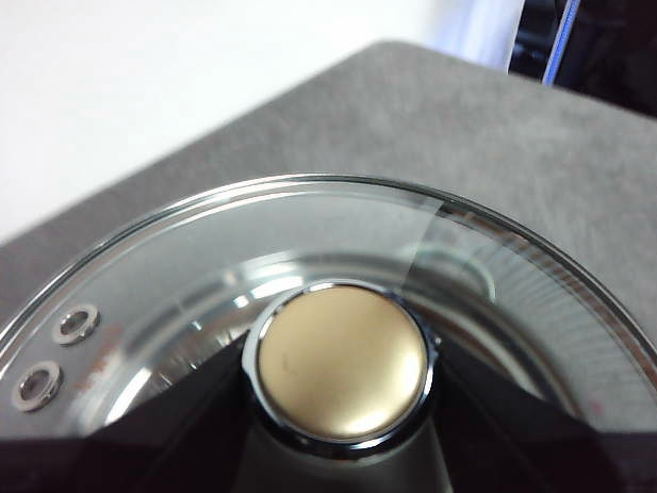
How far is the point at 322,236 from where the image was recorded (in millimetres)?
201

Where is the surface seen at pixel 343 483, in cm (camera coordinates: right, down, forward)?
(0.3, 5.0, 10.3)

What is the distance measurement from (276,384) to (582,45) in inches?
51.10

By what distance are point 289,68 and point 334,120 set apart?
0.408 ft

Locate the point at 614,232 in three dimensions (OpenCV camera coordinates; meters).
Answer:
(0.296, -0.014, 0.495)

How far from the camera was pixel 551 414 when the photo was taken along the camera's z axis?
0.278 ft

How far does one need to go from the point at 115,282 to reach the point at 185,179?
412mm

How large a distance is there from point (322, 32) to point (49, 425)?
0.695 meters

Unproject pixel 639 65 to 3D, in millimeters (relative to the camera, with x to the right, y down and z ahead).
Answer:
(789, -460, 1212)

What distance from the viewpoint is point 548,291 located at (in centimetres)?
17.0

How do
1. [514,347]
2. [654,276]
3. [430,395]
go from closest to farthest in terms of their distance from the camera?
[430,395] → [514,347] → [654,276]

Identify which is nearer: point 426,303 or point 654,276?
point 426,303

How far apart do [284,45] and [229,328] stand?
1.956ft

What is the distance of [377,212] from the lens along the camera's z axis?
0.679 ft

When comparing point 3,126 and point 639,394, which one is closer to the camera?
point 639,394

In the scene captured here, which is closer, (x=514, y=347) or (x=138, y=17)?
(x=514, y=347)

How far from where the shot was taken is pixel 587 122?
637 millimetres

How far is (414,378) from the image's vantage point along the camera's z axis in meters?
0.098

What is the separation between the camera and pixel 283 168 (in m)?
0.586

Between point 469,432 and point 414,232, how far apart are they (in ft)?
0.375

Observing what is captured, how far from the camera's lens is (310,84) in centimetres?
73.3

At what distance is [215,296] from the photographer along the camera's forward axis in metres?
0.185

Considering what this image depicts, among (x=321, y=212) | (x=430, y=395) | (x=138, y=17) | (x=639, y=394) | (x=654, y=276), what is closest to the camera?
(x=430, y=395)
